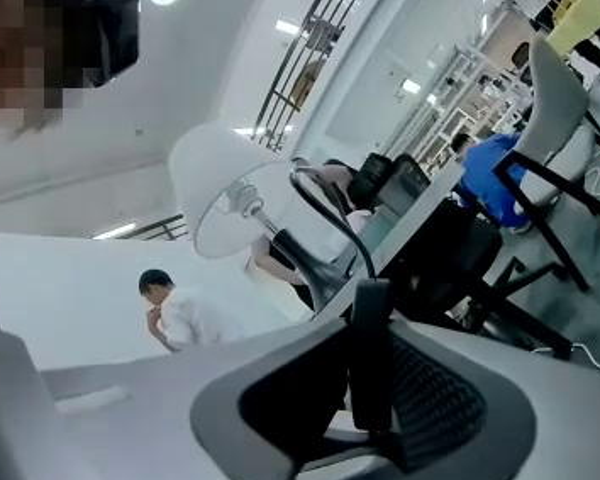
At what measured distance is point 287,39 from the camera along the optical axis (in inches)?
186.29

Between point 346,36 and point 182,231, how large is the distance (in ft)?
14.263

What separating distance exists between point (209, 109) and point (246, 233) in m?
5.734

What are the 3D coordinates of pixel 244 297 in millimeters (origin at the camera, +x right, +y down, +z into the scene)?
(-550, 569, 2641)

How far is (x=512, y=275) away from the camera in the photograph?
3.717 ft

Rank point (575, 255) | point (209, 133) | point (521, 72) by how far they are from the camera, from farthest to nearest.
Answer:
point (521, 72) → point (575, 255) → point (209, 133)

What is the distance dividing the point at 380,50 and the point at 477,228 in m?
2.884

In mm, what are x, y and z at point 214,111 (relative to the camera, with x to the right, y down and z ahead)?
(-1974, -2700, 5286)

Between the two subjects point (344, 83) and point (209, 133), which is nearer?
point (209, 133)

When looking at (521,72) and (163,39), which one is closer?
(521,72)

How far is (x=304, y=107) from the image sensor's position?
11.009 ft

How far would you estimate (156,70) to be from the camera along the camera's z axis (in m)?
4.027

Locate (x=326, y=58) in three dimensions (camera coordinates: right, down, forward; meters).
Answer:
(0.258, -2.638, 3.232)

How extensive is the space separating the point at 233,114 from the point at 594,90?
6.301 m

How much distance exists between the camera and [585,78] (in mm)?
1314

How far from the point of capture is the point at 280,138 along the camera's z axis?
4.276 metres

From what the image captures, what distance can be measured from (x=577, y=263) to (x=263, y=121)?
489.2cm

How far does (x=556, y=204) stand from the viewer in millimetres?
1070

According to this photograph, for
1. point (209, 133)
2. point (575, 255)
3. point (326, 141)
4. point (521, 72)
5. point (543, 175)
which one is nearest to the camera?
point (209, 133)

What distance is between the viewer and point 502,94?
195.4cm

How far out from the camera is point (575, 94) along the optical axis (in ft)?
1.238

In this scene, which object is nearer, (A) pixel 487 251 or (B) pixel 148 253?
(A) pixel 487 251

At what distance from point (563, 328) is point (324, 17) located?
171.28 inches
